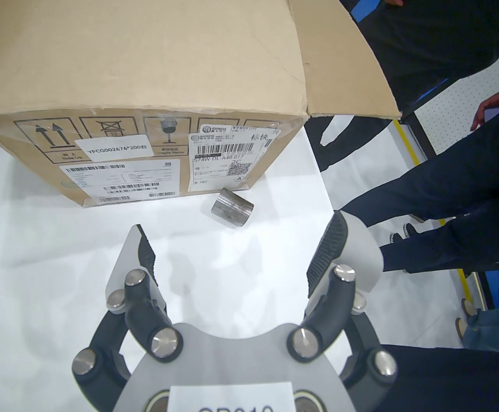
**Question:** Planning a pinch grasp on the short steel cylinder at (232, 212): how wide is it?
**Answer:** My estimate is 1.9 in.

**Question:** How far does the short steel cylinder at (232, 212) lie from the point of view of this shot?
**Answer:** Its depth is about 9.9 in.

